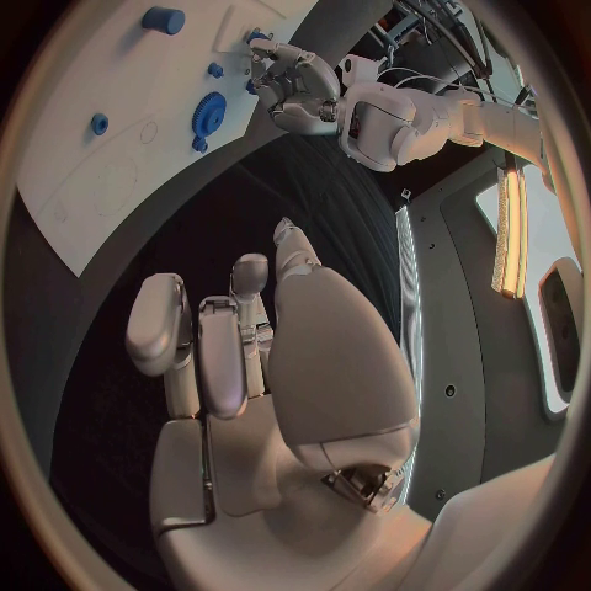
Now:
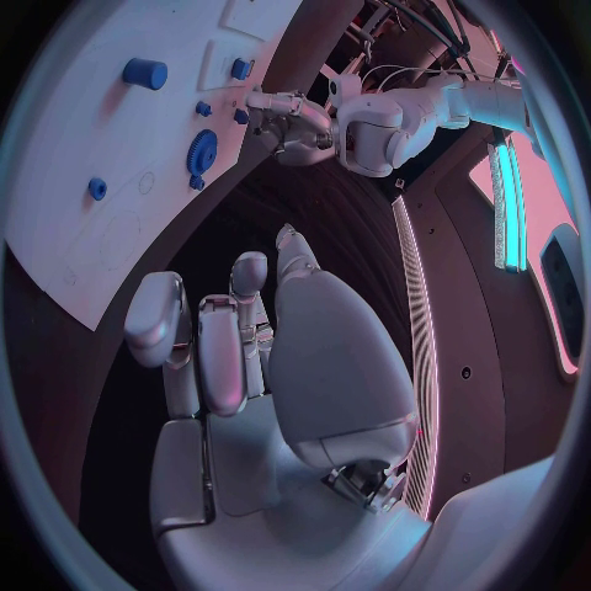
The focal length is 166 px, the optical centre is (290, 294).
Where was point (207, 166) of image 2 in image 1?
[212, 130]
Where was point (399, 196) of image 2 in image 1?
[404, 206]
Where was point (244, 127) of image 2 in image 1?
[255, 99]
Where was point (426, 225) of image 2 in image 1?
[427, 240]
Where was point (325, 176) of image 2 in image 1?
[332, 171]
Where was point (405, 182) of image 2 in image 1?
[411, 194]
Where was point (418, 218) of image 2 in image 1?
[419, 231]
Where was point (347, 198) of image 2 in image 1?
[352, 198]
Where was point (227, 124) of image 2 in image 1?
[237, 92]
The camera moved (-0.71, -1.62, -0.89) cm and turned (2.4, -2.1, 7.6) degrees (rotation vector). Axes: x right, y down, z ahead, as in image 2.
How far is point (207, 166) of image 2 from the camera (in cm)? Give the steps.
In image 1: (212, 130)
Lens distortion: too large to triangulate
Depth ≈ 20.8 cm
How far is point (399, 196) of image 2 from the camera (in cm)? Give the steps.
In image 1: (404, 206)
Lens distortion: too large to triangulate
Depth ≈ 253.4 cm
